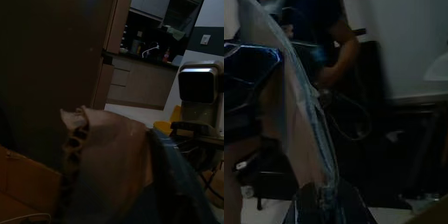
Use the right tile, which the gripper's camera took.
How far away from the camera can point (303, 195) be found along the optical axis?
0.294 ft

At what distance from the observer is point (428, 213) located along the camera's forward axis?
52.3 centimetres

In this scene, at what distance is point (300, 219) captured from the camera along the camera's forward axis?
79 mm

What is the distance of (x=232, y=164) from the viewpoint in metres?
1.137
